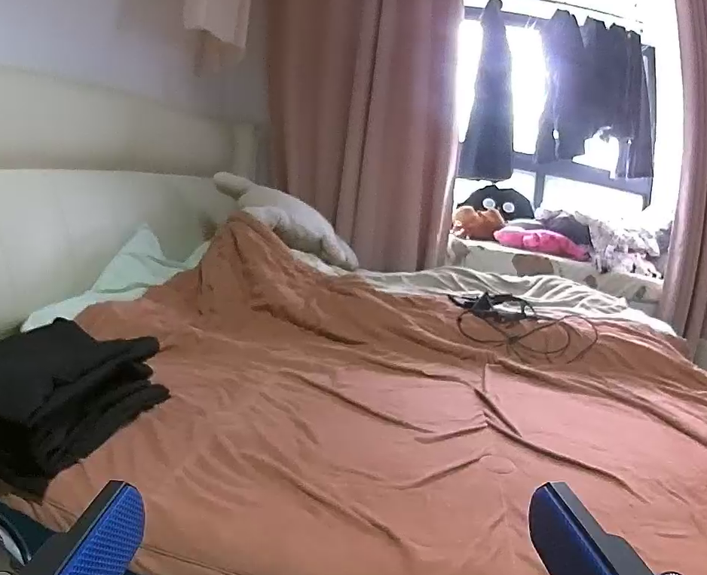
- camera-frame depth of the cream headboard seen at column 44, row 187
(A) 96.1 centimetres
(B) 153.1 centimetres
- A
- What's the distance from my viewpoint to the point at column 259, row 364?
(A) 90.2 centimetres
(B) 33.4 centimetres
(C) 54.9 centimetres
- A
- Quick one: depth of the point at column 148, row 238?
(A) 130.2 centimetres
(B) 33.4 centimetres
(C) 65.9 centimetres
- A
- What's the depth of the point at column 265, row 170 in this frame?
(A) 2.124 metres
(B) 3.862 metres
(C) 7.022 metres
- A
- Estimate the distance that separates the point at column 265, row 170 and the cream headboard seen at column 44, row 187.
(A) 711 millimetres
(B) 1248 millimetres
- B
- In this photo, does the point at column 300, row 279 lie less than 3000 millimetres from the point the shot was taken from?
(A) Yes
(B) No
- A
